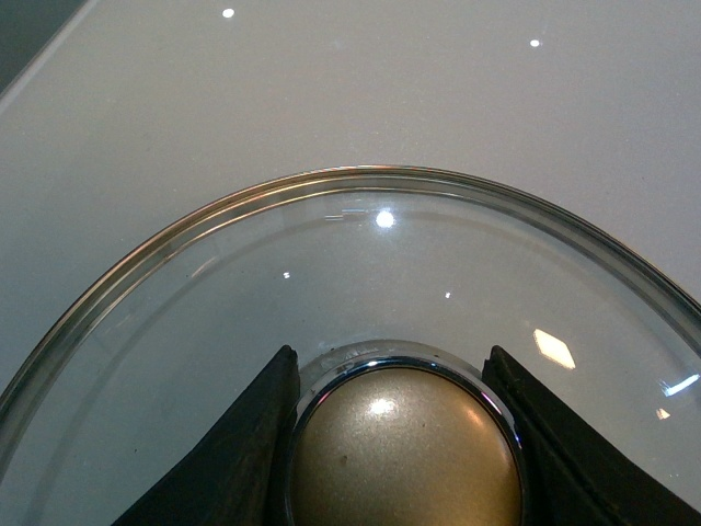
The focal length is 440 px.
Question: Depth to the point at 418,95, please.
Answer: Maybe 22.3 centimetres.

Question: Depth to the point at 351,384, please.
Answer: Maybe 8.0 centimetres.

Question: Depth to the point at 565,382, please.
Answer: Maybe 14.6 centimetres.

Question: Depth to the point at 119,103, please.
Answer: Maybe 22.8 centimetres.

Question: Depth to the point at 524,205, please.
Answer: Maybe 17.0 centimetres.

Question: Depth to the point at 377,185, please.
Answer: Maybe 17.9 centimetres.

